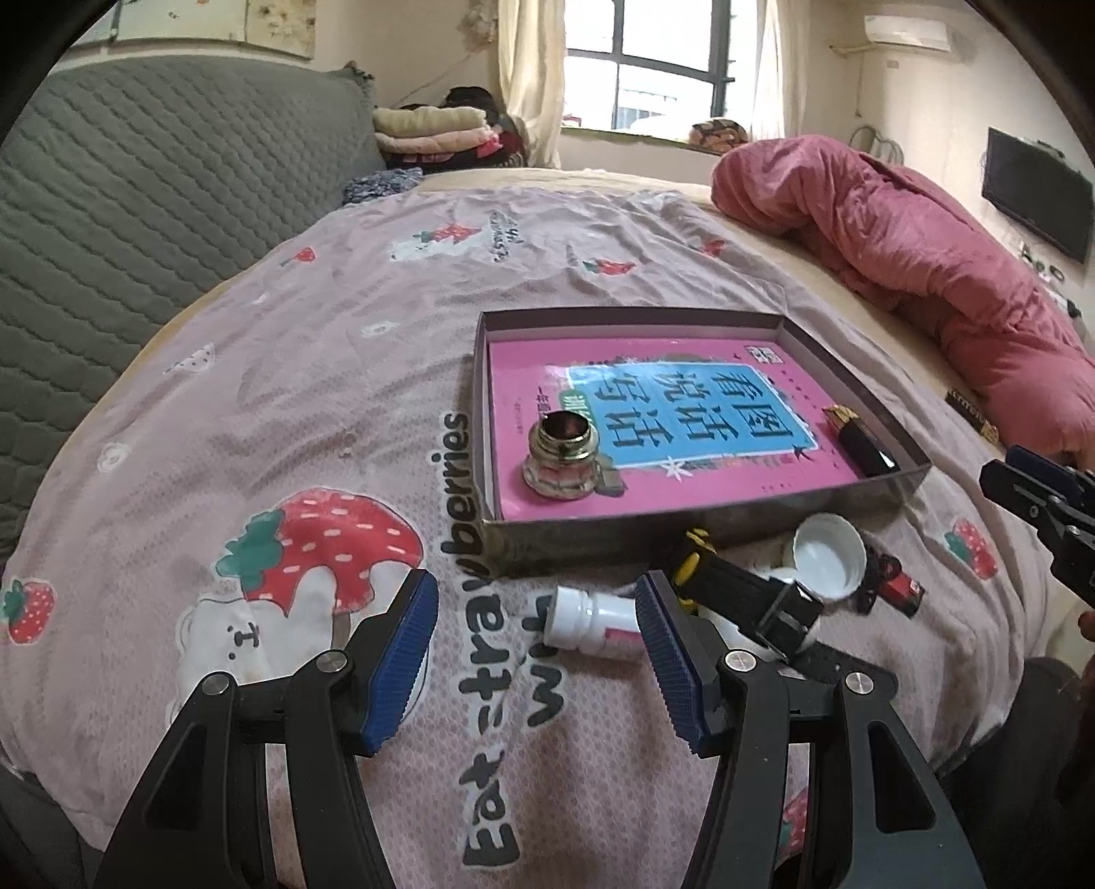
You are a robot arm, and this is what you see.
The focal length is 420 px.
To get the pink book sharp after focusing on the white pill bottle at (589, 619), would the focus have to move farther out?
Yes.
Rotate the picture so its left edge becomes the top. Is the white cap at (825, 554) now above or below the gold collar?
Below.
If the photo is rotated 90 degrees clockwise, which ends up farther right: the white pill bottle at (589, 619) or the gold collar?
The gold collar.
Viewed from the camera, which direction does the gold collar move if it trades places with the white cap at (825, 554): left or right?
Right.
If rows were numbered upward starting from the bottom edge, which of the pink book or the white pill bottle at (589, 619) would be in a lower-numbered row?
The white pill bottle.
